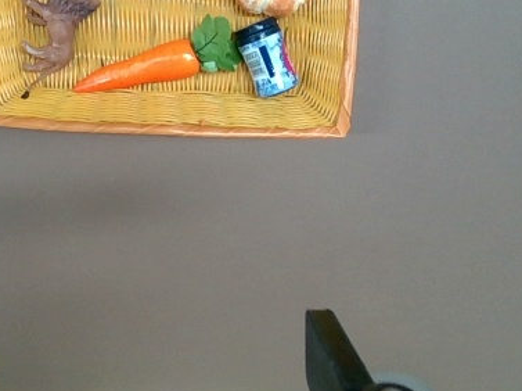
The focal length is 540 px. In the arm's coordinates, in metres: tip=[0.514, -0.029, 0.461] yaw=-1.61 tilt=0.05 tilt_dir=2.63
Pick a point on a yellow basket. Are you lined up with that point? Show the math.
Yellow basket: at (155, 114)
Where the gripper would land: (181, 117)
Offset right in the image: about -0.028 m
Offset up in the image: about 0.003 m
Image right, in the arm's axes = (cos(yaw), sin(yaw)) = (cos(-1.61), sin(-1.61)) = (-0.039, -0.999)
Image up, in the arm's axes = (-sin(yaw), cos(yaw)) = (0.999, -0.039)
Move = offset right * image right + offset up * image up = -0.028 * (-0.039, -0.999) + 0.003 * (0.999, -0.039) = (0.004, 0.028) m
Goal = tip + move = (0.514, -0.029) + (0.004, 0.028) = (0.518, -0.001) m
Length of the move = sqrt(0.004^2 + 0.028^2) = 0.028 m
Lined up (within 0.02 m)? 0.028 >= 0.02, so no
